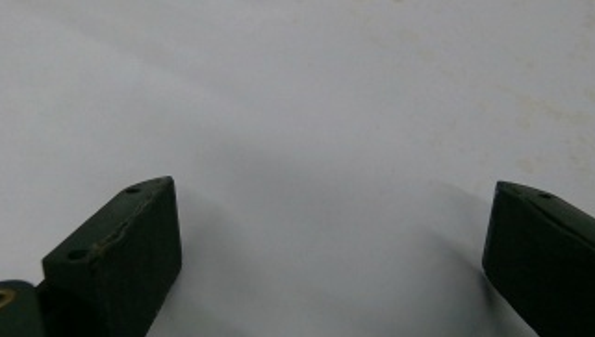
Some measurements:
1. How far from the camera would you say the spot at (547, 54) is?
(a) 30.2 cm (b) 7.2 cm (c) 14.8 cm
(c) 14.8 cm
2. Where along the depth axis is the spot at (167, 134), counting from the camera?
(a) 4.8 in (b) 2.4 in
(a) 4.8 in
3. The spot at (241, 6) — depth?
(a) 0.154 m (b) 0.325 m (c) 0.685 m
(a) 0.154 m
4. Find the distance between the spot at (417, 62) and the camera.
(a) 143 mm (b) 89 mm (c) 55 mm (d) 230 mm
(a) 143 mm
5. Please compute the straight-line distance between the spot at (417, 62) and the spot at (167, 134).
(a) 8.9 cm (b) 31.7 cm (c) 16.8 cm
(a) 8.9 cm
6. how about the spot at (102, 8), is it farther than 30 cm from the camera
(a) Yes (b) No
(b) No
